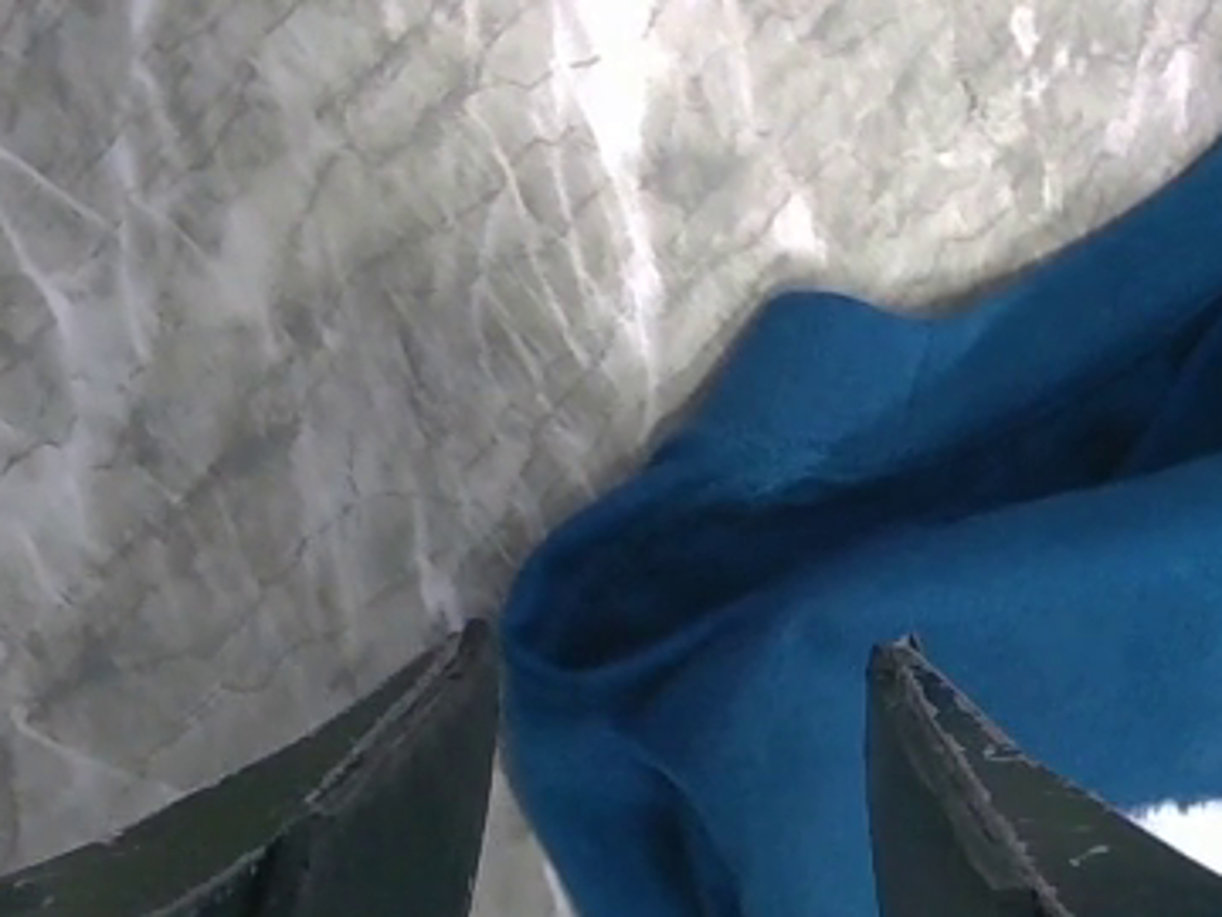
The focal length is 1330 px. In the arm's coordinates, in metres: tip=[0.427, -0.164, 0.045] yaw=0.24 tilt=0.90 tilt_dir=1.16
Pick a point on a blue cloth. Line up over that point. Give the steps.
Blue cloth: at (1149, 487)
Spot straight below the gripper: (563, 614)
Error right in the picture ≈ 0.072 m
Error up in the picture ≈ 0.014 m
Picture right, in the arm's axes = (cos(yaw), sin(yaw)) = (cos(0.24), sin(0.24)) = (0.971, 0.238)
Picture up, in the arm's axes = (-sin(yaw), cos(yaw)) = (-0.238, 0.971)
Move = error right × picture right + error up × picture up = 0.072 × (0.971, 0.238) + 0.014 × (-0.238, 0.971) = (0.067, 0.031) m
New position = tip + move = (0.427, -0.164) + (0.067, 0.031) = (0.494, -0.133) m
Distance to move = √(0.067² + 0.031²) = 0.074 m
Lined up to begin with (within 0.02 m)? 0.074 ≥ 0.02, so no
